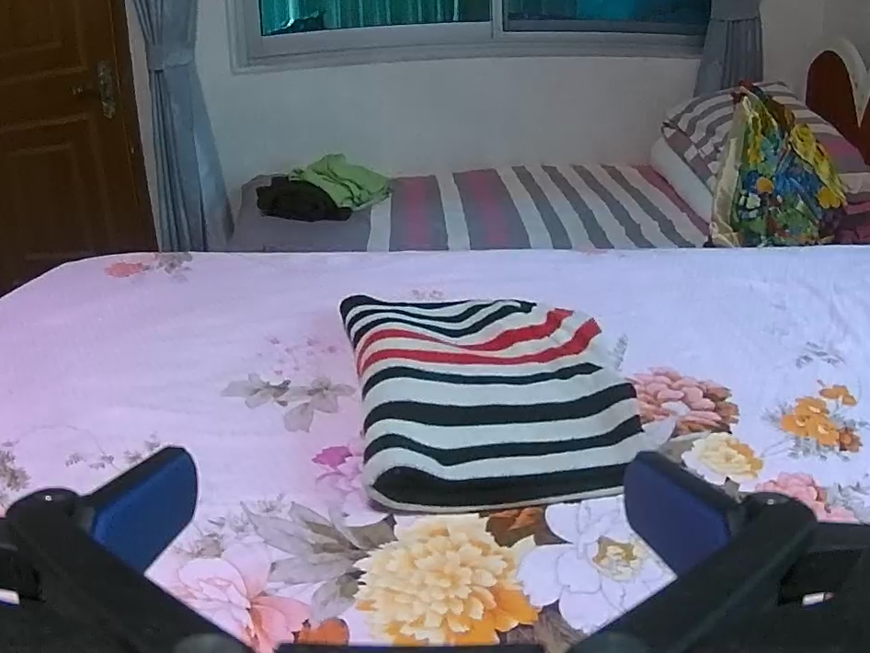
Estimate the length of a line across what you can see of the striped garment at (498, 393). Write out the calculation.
Actual size ≈ 20.8 cm
Edge pixels: (364, 409), (624, 379)
Size in pixels = √((624 − 364)² + (409 − 379)²) = 262 px
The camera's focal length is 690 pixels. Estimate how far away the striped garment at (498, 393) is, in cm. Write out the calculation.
Depth = focal length × actual size / size in pixels = 690 × 20.8 / 262 = 54.8 cm
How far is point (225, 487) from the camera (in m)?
0.499
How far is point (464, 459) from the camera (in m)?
0.477
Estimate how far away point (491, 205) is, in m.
1.948
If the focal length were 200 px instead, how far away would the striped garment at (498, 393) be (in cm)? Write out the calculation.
Depth = focal length × actual size / size in pixels = 200 × 20.8 / 262 = 15.9 cm
